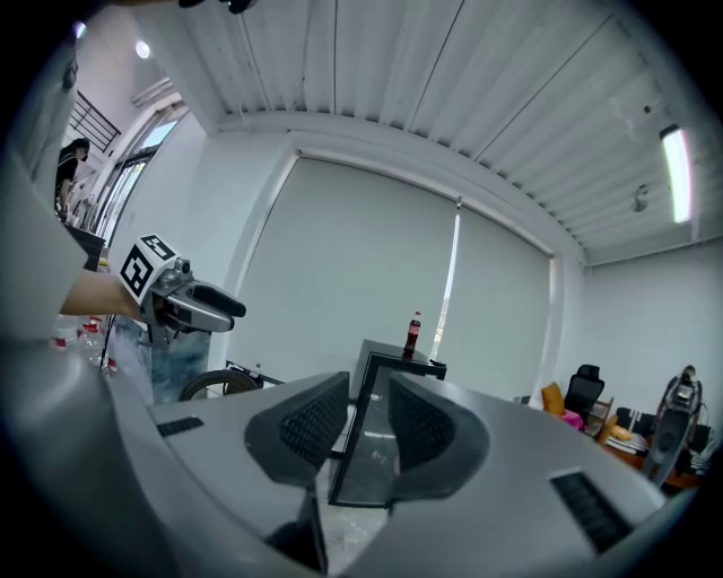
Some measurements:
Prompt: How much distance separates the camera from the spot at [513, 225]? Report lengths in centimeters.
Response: About 158.7 cm.

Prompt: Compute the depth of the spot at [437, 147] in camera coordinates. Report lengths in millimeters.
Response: That's 1285 mm.

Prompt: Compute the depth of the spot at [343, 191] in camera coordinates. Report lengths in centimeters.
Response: The camera is 144.3 cm from the spot at [343, 191].

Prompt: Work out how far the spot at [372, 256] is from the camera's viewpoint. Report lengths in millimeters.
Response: The spot at [372, 256] sits about 1416 mm away.

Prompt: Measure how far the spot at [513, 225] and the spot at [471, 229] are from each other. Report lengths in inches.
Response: That's roughly 26.3 in.

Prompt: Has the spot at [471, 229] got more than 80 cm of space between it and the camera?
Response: Yes.

